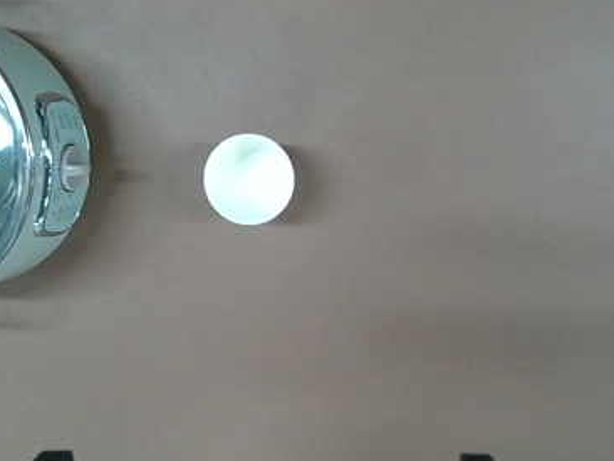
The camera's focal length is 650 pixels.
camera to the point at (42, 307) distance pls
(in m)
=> Roughly 0.661 m from the viewpoint.
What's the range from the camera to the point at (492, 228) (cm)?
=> Around 63.2 cm.
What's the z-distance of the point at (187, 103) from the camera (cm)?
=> The camera is 62.7 cm from the point at (187, 103).
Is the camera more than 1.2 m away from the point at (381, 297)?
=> No
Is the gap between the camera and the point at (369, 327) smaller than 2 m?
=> Yes
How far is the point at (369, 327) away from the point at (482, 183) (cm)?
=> About 17.9 cm apart.
